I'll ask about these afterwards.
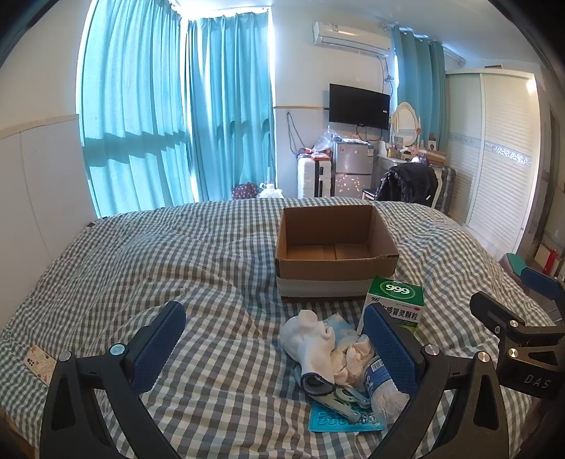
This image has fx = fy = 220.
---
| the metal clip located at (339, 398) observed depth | 219 mm |
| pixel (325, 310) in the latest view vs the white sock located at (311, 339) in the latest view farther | pixel (325, 310) in the latest view |
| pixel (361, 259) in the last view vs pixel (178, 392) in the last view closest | pixel (178, 392) in the last view |
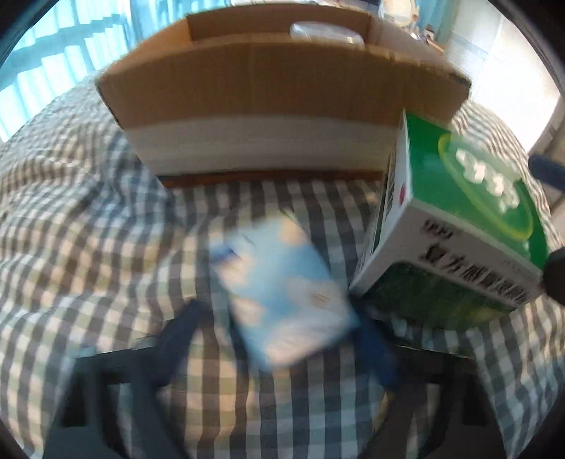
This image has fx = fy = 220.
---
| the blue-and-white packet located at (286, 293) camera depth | 100 mm |
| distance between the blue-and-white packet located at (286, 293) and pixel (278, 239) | 29 mm |
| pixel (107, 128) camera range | 159 mm |
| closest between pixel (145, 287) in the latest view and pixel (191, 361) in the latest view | pixel (191, 361) in the latest view |
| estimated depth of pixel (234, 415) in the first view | 166 mm |
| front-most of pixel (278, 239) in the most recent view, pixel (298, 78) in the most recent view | pixel (298, 78) in the most recent view |
